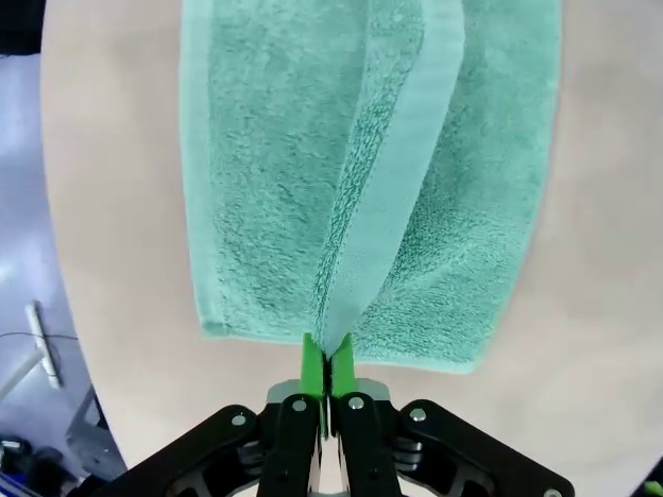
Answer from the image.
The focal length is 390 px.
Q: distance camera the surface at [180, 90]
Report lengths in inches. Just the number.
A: 7.3
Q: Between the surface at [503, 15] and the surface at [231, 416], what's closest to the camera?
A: surface at [231, 416]
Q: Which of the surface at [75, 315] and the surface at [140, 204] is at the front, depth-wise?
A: surface at [140, 204]
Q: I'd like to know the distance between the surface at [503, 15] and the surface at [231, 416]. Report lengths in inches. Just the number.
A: 8.3
